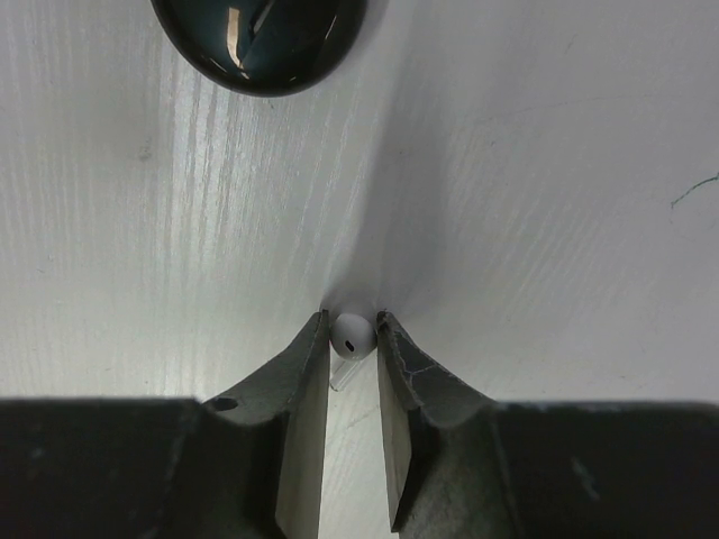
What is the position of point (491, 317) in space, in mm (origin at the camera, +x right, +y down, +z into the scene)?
(45, 16, 151)

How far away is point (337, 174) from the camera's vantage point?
129 mm

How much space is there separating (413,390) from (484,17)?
9.3 cm

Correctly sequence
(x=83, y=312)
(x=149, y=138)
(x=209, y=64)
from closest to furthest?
(x=209, y=64) < (x=149, y=138) < (x=83, y=312)

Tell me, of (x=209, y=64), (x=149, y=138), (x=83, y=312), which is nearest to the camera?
(x=209, y=64)

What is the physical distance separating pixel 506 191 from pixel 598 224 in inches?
1.25

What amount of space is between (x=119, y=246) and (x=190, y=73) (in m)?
0.060

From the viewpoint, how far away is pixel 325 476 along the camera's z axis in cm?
19.0

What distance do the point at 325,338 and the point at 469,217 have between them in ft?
0.187

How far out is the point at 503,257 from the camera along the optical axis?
140mm

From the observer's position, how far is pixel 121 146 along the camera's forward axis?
12.6 cm

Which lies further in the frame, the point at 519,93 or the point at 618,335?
the point at 618,335

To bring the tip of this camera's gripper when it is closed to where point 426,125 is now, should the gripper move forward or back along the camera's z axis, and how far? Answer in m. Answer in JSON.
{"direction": "back", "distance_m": 0.027}

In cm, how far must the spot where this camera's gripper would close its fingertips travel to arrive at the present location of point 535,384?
7.4

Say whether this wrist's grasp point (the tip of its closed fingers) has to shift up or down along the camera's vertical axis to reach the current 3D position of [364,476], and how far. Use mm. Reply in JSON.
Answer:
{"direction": "down", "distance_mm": 72}

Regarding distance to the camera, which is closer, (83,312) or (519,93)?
(519,93)

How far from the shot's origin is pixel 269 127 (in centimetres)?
12.3

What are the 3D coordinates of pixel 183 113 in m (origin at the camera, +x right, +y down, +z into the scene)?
(-0.049, -0.044, 0.121)

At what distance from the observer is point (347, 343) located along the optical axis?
153 mm

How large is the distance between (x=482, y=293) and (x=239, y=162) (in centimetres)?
8.8

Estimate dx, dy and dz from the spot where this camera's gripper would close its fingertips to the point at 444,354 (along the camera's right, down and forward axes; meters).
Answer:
(0.032, 0.013, 0.009)

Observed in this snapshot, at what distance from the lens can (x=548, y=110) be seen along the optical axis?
0.393 feet

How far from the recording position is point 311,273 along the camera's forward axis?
144mm

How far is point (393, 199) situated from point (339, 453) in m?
0.112

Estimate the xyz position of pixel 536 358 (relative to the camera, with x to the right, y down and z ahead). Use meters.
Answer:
(0.064, 0.032, 0.159)

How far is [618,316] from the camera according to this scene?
0.150 m
